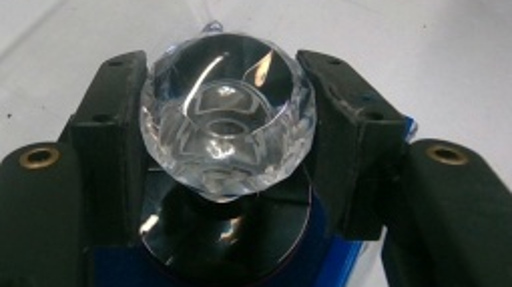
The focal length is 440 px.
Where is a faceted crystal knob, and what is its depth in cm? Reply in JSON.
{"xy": [225, 101], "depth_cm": 8.1}
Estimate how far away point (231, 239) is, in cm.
10.8
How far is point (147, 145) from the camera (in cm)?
8.7
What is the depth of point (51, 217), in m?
0.06
